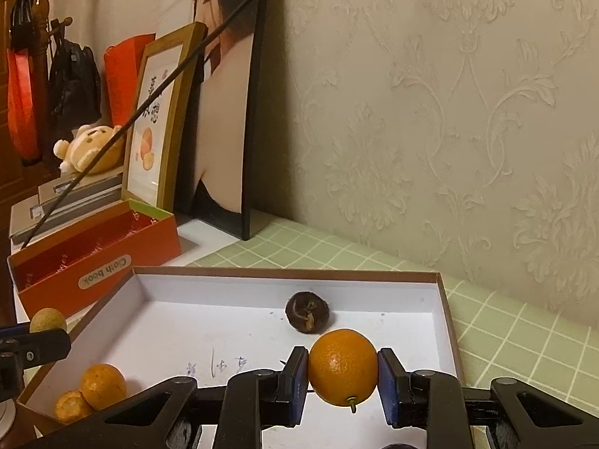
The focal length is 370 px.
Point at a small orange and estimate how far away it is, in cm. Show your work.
Pixel: (342, 360)
Endpoints: (329, 403), (356, 332)
Apparent size = √((356 - 329)² + (403 - 332)²) = 76 px
Physical size ≈ 2.9 cm
Depth = focal length · physical size / apparent size = 370 · 2.9 / 76 = 14.1 cm
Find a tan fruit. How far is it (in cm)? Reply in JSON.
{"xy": [101, 387], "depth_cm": 23.5}
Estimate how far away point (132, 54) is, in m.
0.605
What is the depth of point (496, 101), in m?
0.319
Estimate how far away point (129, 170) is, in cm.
66.6
